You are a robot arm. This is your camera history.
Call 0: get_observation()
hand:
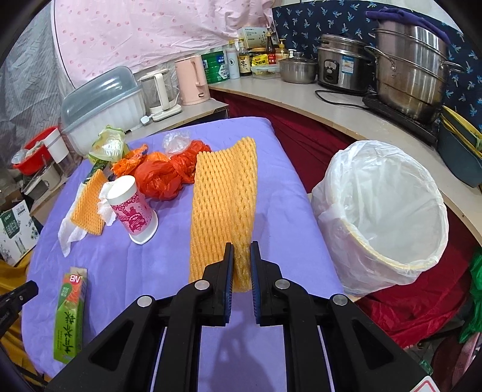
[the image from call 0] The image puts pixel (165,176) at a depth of 0.289 m.
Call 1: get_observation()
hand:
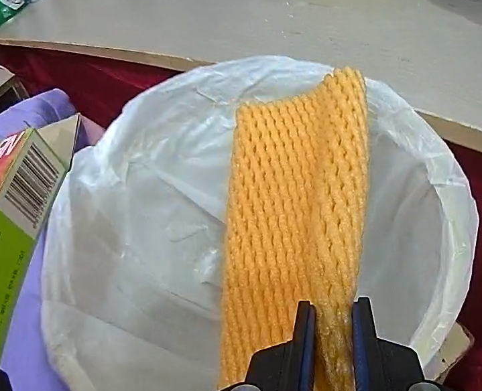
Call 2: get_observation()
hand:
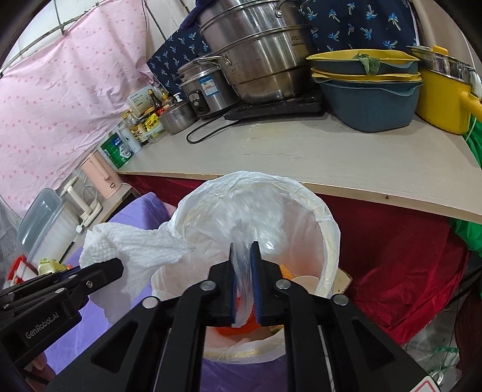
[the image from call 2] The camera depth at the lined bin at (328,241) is 0.172 m.
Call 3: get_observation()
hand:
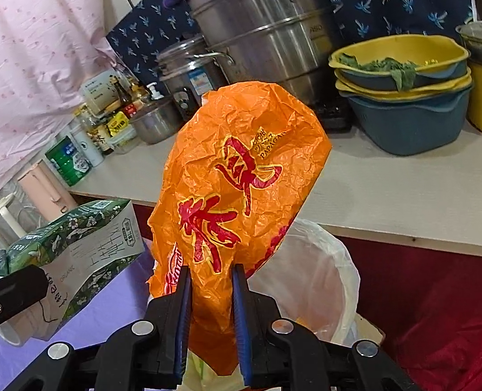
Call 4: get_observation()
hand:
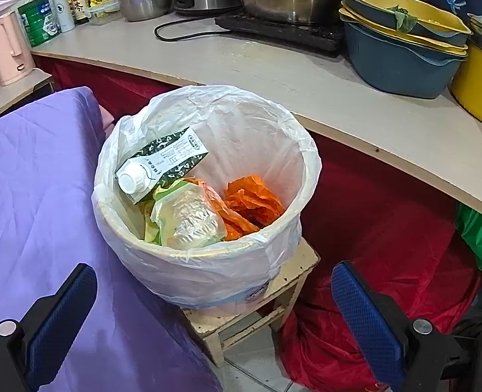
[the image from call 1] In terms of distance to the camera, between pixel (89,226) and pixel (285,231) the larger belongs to pixel (89,226).
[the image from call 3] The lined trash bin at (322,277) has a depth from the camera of 0.348 m.
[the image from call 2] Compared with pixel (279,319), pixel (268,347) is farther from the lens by 0.059 m.
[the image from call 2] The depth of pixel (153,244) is 0.140 m.
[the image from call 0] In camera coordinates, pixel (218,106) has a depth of 0.722 m.
